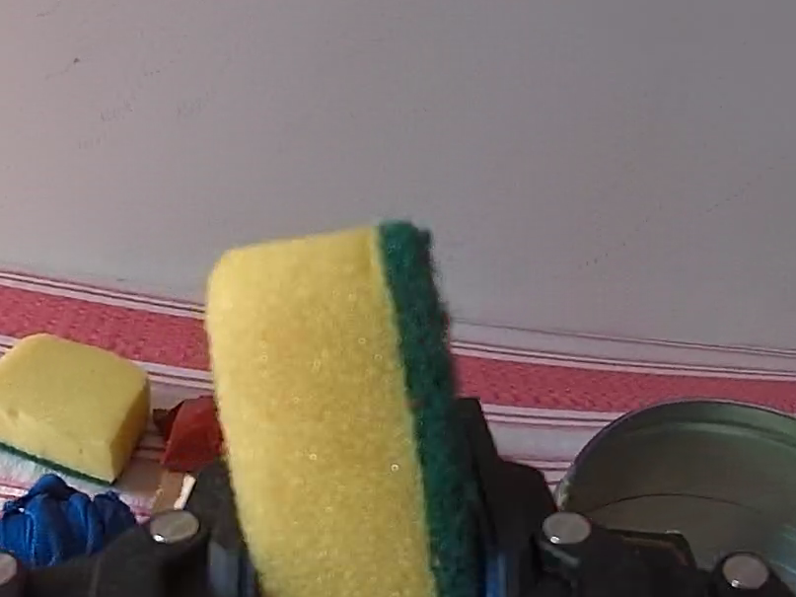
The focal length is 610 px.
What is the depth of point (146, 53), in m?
0.323
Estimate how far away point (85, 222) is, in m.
0.359
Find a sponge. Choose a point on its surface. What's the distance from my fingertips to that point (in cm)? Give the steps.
Where the fingertips would meet: pixel (369, 426), depth ≈ 13.1 cm
Sponge: pixel (337, 456), depth ≈ 8.6 cm
Ahead = object depth − fingertip depth = 8.6 − 13.1 = -4.5 cm
Right of the fingertips ≈ -0.5 cm
Down from the fingertips ≈ -0.7 cm
Total distance = √(ahead² + right² + down²) = √((-4.5)² + (-0.5)² + (-0.7)²) = 4.6 cm
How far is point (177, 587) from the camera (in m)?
0.076
